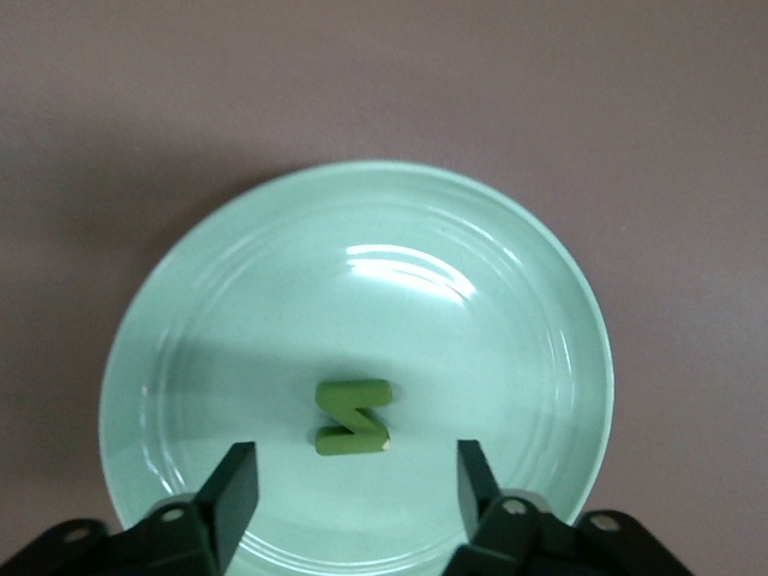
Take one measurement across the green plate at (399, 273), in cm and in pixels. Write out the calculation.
True span ≈ 18.9 cm
Opposite edges: (106, 370), (610, 367)
Span in pixels = √((610 - 106)² + (370 - 367)²) = 504 px
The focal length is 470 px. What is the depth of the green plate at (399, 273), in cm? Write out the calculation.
Distance from the camera = focal length × true span / span in pixels = 470 × 18.9 / 504 = 17.6 cm
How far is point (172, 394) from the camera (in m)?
0.173
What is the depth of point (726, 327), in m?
0.227
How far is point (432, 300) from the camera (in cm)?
19.1
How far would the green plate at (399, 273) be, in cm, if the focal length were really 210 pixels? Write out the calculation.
Distance from the camera = focal length × true span / span in pixels = 210 × 18.9 / 504 = 7.9 cm
